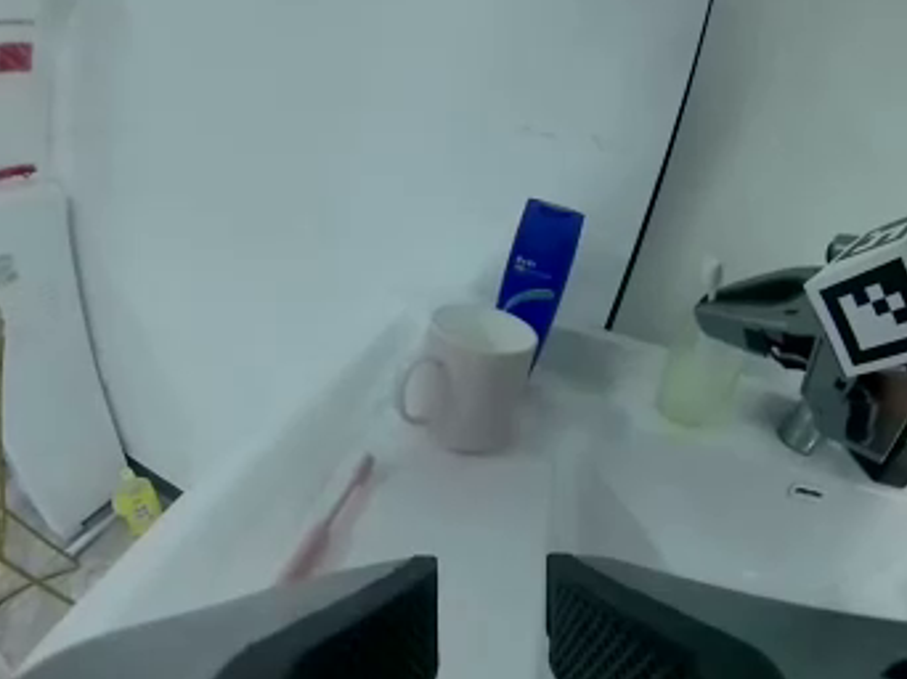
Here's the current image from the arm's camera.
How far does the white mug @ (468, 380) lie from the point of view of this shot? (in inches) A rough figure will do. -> 11 in
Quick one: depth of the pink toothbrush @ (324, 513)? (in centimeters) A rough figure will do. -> 22 cm
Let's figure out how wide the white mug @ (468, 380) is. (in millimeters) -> 83 mm
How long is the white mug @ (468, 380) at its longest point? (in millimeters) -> 120 mm
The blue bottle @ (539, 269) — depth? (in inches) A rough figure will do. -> 13 in
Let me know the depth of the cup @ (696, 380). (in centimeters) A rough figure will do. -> 36 cm
